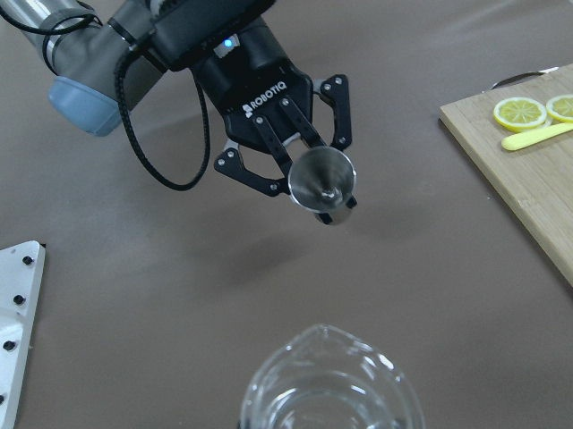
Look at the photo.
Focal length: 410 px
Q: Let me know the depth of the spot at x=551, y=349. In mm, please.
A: 364 mm
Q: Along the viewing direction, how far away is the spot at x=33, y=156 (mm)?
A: 714 mm
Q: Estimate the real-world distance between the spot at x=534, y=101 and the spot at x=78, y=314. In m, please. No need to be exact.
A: 0.62 m
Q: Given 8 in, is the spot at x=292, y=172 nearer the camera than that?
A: No
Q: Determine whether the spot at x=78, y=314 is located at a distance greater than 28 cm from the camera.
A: Yes
